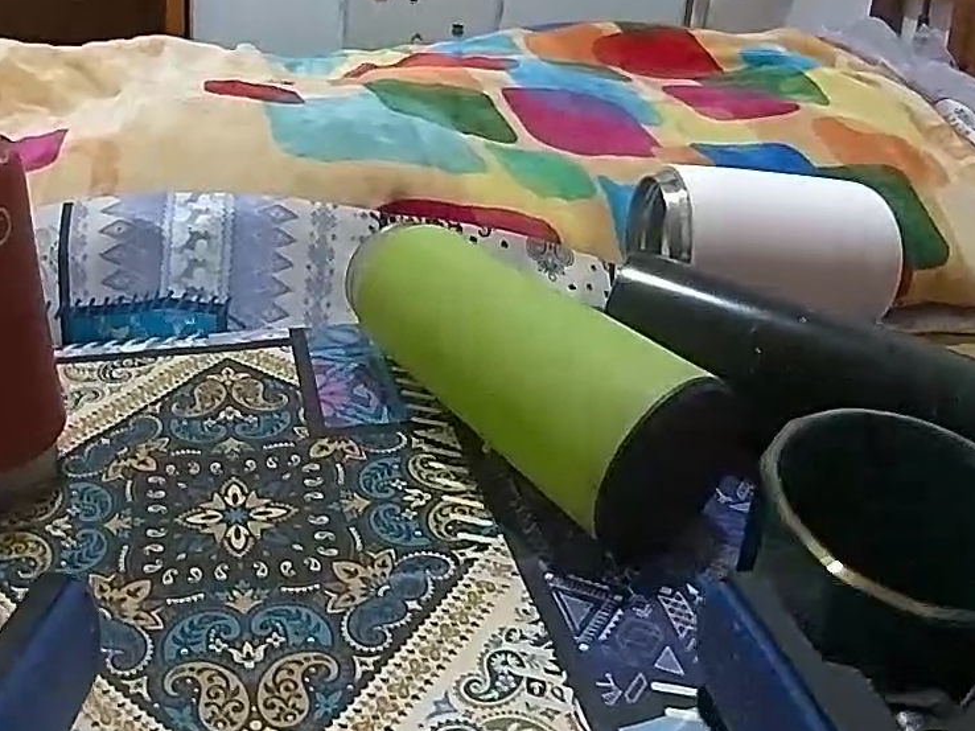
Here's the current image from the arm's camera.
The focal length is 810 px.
- Would denying that the green flask located at <531, 382> is to the left of the cup be a mistake?
- yes
- Which direction of camera yaw, right or left, would bring the white flask located at <769, 237> closer to the middle of the image?
- right
- Measured horizontally, which is nearer the left border of the photo: the green flask located at <531, 382> or the black flask located at <822, 356>?
- the green flask
- If the two objects were actually the same size, which would look smaller in the image, the green flask located at <531, 382> or the cup?
- the green flask
- Which border of the frame, right or left, lies furthest from the white flask located at <769, 237>?
- left
